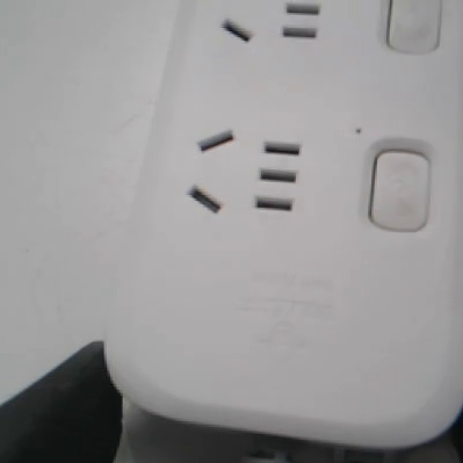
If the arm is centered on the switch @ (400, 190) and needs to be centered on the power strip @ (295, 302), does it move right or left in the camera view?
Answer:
left
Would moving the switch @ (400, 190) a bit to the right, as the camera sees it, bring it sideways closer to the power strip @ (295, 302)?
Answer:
no
